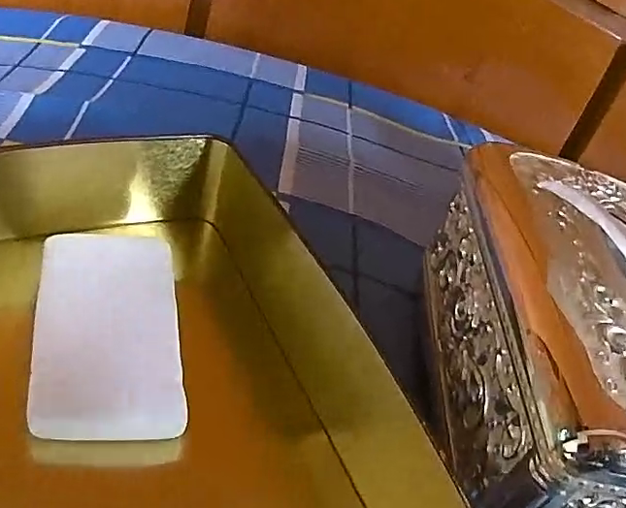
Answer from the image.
What is the depth value of the point at [345, 382], in mm? No need to be exact. 213 mm
I'm trying to tell which is farther from the camera, the point at [16, 317] or the point at [187, 27]. the point at [187, 27]
Which is nearer to the camera, would you say: the point at [524, 114] or the point at [368, 444]? the point at [368, 444]
Report the depth value at the point at [5, 187]. Answer in mm. No need to be exact. 240 mm
what is distance of the point at [263, 409] to the camera
Answer in mm. No need to be exact. 229 mm
